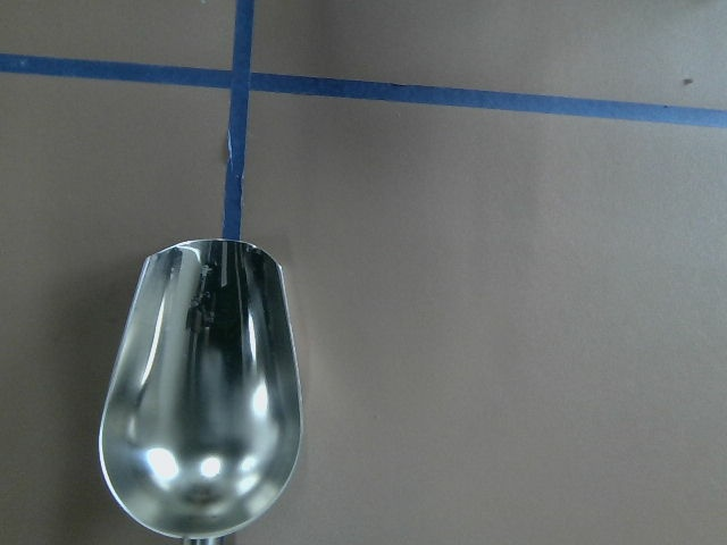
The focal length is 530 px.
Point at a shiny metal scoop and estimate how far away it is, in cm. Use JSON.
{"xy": [200, 436], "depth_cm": 27.1}
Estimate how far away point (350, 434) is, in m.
0.304
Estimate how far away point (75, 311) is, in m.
0.292
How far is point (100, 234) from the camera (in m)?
0.292
